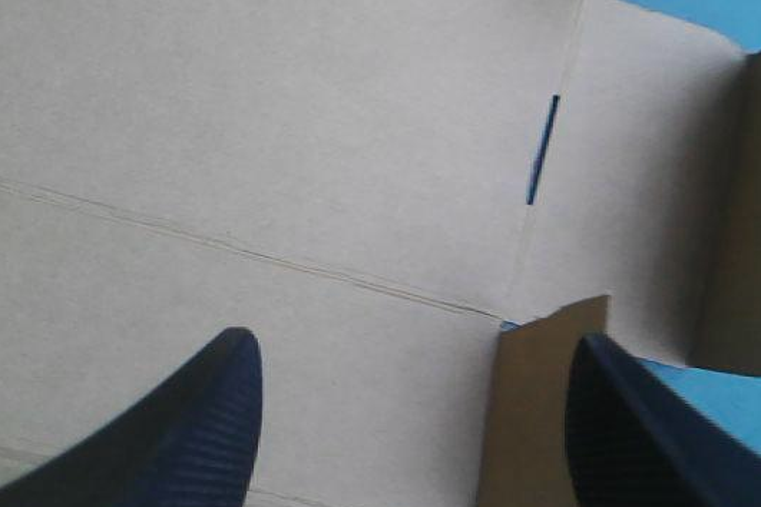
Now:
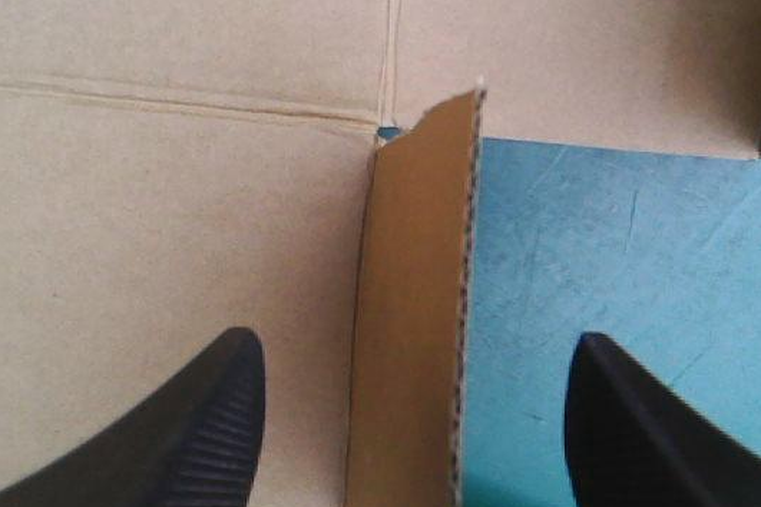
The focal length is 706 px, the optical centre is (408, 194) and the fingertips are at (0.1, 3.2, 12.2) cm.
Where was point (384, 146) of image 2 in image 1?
[513, 328]
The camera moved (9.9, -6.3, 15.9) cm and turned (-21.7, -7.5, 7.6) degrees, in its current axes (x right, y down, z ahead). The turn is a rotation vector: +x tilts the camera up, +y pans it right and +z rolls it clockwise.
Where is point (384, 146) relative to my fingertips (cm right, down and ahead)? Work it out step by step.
Same point in image 1: (513, 328)
Lens distortion: small
With the camera's turn undone = (513, 328) rotated by (21.7, 7.5, -7.6) degrees = (611, 36)
Parallax in x = 611 - 384 = 227 px
Pixels from centre = 611 - 408 = 203 px
Depth = (focal length * move right - pixels from centre * move ahead) / parallax = (706 * 9.9 - 203 * 15.9) / 227 = (6989.4 - 3227.7) / 227 = 3761.7 / 227 = 16.6 cm
Right of the camera = (x - centre x) * depth / focal length = (384 - 408) * 16.6 / 706 = -0.6 cm
Down from the camera = (y - centre y) * depth / focal length = (146 - 194) * 16.6 / 706 = -1.1 cm
From the fingertips = (right, down, depth) - fingertips = (-0.6, -1.1, 16.6) - (0.1, 3.2, 12.2) = (-0.7, -4.3, 4.4) cm
Between the fingers? no
